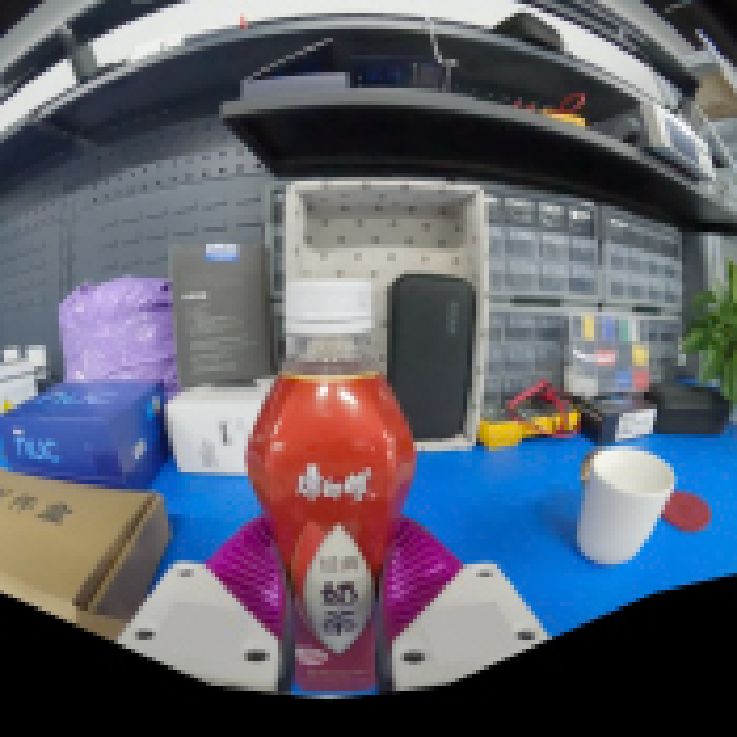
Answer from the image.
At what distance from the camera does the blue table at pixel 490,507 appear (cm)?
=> Roughly 35.3cm.
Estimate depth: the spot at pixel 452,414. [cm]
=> Somewhere near 48.5cm.
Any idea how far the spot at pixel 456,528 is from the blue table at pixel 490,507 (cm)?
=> 5.4cm
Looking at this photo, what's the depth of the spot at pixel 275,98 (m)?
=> Around 0.337m.
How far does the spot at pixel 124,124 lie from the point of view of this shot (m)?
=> Close to 0.566m.
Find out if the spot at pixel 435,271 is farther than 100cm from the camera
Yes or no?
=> no
